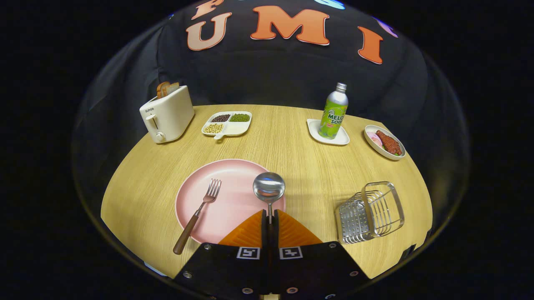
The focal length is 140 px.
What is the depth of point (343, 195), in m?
0.250
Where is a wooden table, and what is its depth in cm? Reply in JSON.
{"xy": [292, 146], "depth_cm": 36.7}
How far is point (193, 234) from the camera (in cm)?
16.3
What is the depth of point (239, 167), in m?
0.288
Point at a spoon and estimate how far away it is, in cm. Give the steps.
Pixel: (269, 188)
Opposite edges: (259, 199), (285, 184)
Apparent size = √((285 − 259)² + (199 − 184)²) = 30 px
Real size ≈ 3.5 cm
Distance from the camera = focal length × real size ÷ apparent size = 140 × 3.5 ÷ 30 = 16.3 cm
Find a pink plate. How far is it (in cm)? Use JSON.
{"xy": [229, 200], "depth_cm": 23.5}
